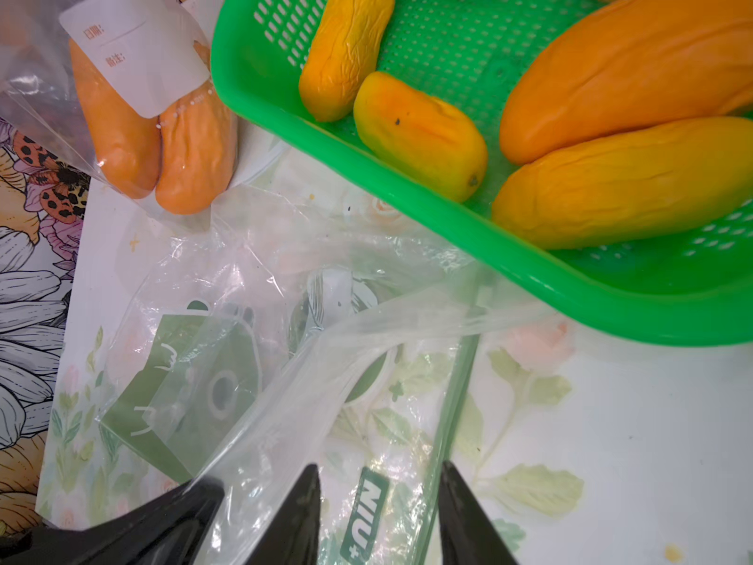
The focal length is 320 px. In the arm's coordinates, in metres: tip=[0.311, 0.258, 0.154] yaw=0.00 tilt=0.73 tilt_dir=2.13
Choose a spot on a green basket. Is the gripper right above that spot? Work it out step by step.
Green basket: at (733, 281)
Where the gripper would land: (467, 398)
Offset right in the image ≈ 0.110 m
Offset up in the image ≈ 0.060 m
Image right, in the arm's axes = (cos(yaw), sin(yaw)) = (cos(0.00), sin(0.00)) = (1.000, 0.000)
Image up, in the arm's axes = (-sin(yaw), cos(yaw)) = (0.000, 1.000)
Move = offset right · image right + offset up · image up = 0.110 · (1.000, 0.000) + 0.060 · (0.000, 1.000) = (0.110, 0.060) m
Target = tip + move = (0.311, 0.258) + (0.110, 0.060) = (0.421, 0.318) m
Length of the move = √(0.110² + 0.060²) = 0.125 m
Lined up (within 0.02 m)? 0.125 ≥ 0.02, so no
